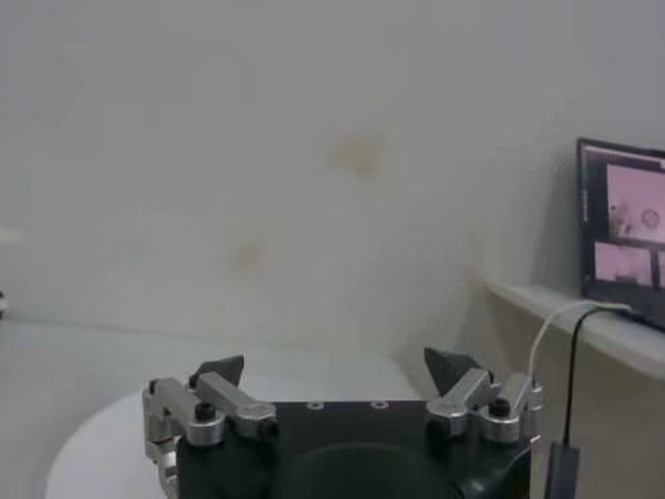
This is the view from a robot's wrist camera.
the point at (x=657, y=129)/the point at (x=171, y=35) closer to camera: the point at (x=171, y=35)
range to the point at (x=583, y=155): 72.0cm
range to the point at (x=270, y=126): 67.1cm
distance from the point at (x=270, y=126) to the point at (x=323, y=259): 21.9cm
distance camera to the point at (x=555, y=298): 65.5cm
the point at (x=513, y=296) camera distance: 66.0cm
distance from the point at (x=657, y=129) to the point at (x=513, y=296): 40.7cm
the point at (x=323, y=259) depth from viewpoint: 71.4cm
